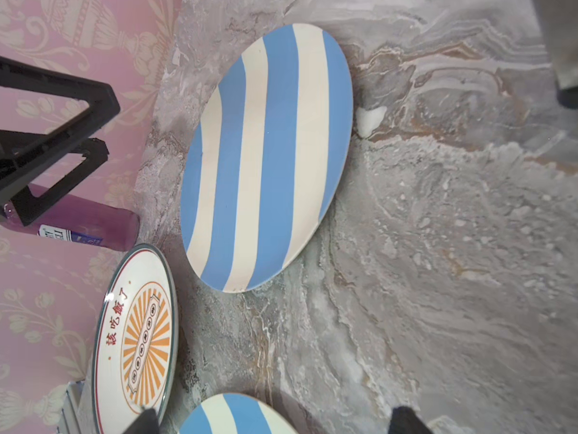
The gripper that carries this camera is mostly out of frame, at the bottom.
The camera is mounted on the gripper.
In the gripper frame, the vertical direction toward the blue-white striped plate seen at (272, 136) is up.
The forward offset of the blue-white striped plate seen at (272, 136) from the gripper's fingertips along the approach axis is 0.200 metres.
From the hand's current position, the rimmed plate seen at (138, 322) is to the left.
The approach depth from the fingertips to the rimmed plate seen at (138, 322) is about 0.229 metres.
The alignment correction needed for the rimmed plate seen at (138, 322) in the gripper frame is 0.150 metres to the left and 0.154 metres down.
